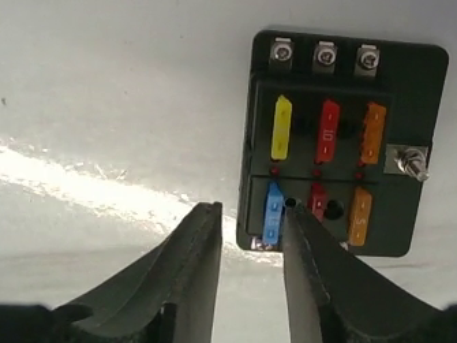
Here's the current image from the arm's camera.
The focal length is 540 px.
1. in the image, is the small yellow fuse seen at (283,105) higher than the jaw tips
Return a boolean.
True.
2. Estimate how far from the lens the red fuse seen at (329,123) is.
18.6 centimeters.
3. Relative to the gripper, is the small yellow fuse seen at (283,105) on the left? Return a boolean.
False
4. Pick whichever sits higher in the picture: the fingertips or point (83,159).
Point (83,159).
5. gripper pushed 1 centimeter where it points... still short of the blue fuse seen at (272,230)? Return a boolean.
True
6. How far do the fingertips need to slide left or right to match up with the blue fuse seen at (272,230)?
Right: 0.9 centimeters.
